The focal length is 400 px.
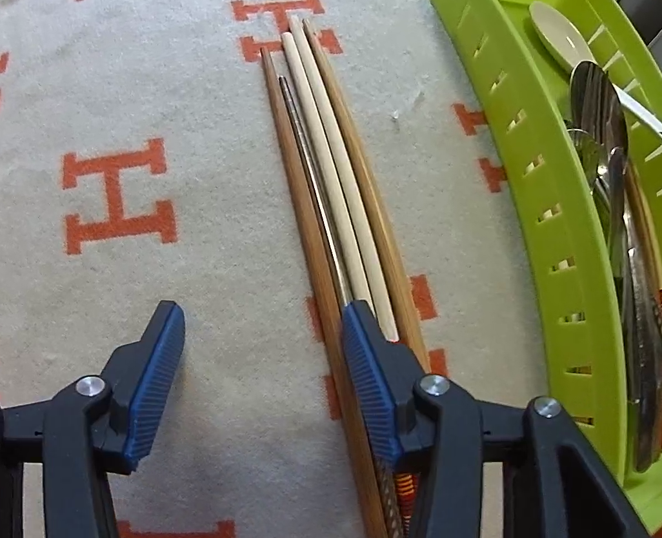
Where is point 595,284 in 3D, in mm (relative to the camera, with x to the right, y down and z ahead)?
(92, 10, 115)

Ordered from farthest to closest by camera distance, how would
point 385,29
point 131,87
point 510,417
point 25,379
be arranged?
point 385,29 > point 131,87 > point 25,379 > point 510,417

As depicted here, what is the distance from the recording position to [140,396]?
0.077 metres

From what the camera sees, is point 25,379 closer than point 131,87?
Yes

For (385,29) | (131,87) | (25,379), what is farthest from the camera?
(385,29)

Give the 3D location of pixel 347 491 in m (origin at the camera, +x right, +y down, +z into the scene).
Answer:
(0.009, 0.082, 0.129)

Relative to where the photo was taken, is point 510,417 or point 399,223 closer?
point 510,417

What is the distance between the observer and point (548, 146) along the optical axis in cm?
12.8

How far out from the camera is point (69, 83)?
14.1 centimetres

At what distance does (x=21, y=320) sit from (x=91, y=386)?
8.1cm

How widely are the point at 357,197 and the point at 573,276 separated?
3.49 inches

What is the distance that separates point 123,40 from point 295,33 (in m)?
0.085

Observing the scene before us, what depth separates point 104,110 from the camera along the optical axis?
5.57 inches

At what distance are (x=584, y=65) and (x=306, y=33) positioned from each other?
0.148m

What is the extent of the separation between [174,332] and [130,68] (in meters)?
0.124

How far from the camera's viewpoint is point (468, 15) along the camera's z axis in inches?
6.00

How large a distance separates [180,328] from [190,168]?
6.3 cm

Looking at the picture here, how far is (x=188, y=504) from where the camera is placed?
4.70 inches

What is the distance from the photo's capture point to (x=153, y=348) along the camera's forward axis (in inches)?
3.65

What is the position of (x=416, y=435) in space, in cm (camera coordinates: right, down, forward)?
(1.9, 3.6, 7.9)

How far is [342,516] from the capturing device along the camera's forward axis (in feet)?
0.416

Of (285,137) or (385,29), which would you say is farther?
(385,29)

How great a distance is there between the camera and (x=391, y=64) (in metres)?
0.167
